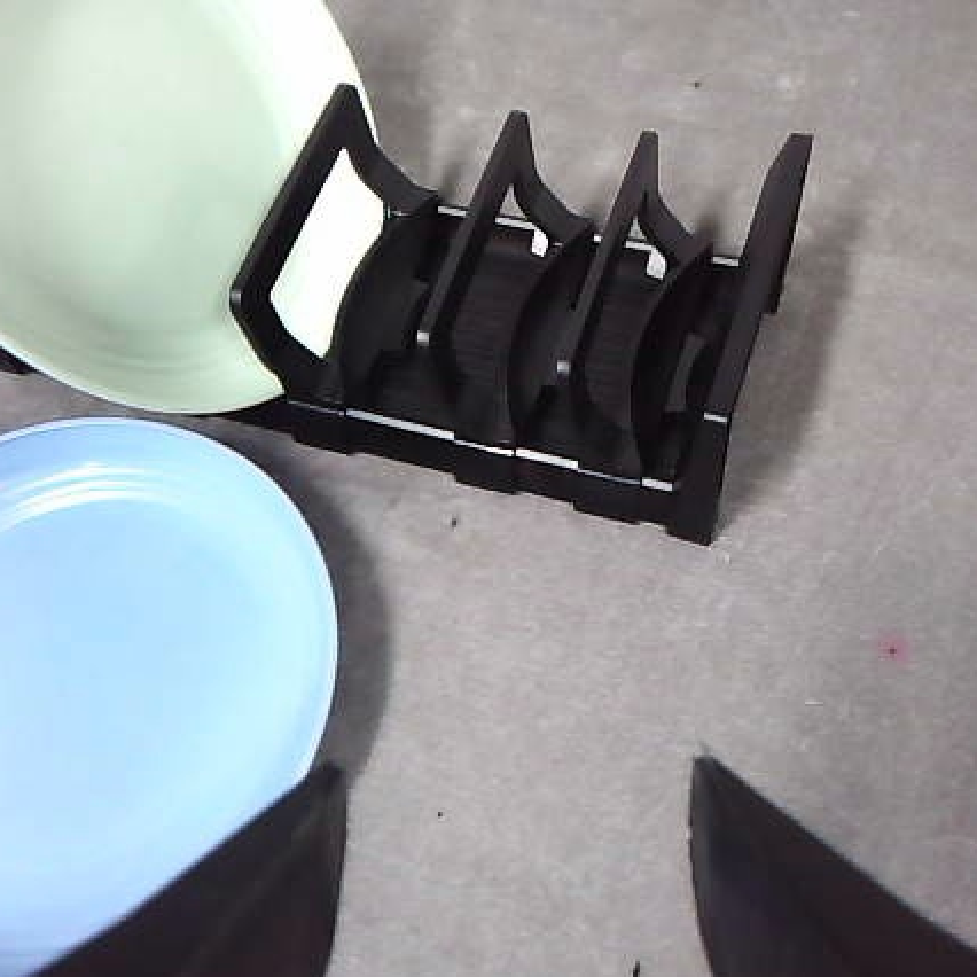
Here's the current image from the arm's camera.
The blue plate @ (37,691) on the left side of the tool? yep
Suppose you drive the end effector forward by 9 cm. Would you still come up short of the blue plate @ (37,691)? yep
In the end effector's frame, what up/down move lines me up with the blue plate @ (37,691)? 10.5 cm down
